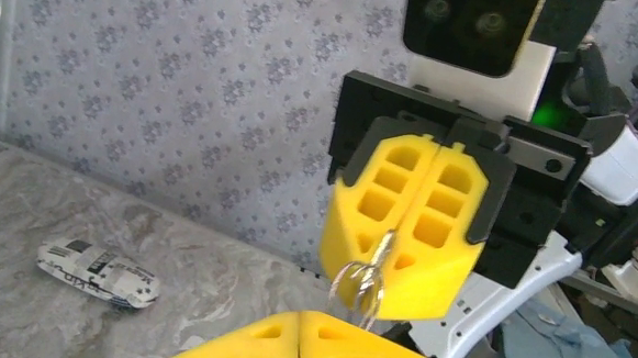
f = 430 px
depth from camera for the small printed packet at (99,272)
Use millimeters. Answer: It's about 539 millimeters away.
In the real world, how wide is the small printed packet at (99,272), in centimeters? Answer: About 5.9 centimeters, judging by the image.
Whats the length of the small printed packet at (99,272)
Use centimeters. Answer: 16.1 centimeters end to end.
